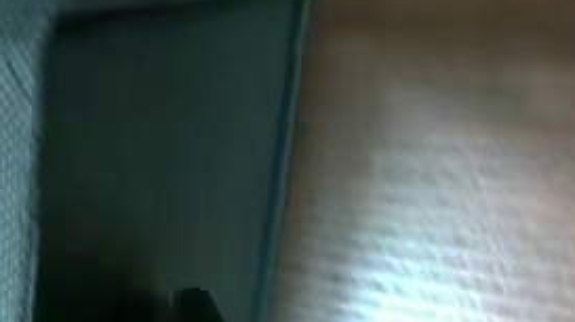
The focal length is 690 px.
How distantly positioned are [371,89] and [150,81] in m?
0.063

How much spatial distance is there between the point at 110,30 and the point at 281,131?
7.2cm

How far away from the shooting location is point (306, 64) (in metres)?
0.137

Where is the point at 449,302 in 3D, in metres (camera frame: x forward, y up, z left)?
(0.142, -0.026, -0.030)

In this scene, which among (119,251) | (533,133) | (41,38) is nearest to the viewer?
(41,38)

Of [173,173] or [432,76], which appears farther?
[432,76]

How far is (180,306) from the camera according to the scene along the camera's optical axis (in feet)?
0.284

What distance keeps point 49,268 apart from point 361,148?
8.2 cm

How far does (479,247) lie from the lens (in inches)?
5.40

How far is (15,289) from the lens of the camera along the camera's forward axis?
0.065 m

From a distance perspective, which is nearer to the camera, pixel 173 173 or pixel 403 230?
pixel 173 173

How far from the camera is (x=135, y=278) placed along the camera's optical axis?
0.085 m

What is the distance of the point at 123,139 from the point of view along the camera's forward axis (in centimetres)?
7.6

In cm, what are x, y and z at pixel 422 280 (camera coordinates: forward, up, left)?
(14.2, -2.3, -2.5)

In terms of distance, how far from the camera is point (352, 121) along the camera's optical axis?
0.138 metres

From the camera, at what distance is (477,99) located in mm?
130

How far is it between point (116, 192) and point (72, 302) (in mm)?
13

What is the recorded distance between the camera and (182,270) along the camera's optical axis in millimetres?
100

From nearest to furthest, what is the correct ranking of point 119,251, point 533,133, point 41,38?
point 41,38 < point 119,251 < point 533,133

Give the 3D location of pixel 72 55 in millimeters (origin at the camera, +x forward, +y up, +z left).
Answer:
(63, 10, 21)

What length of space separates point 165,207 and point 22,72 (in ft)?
0.118

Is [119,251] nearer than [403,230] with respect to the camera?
Yes
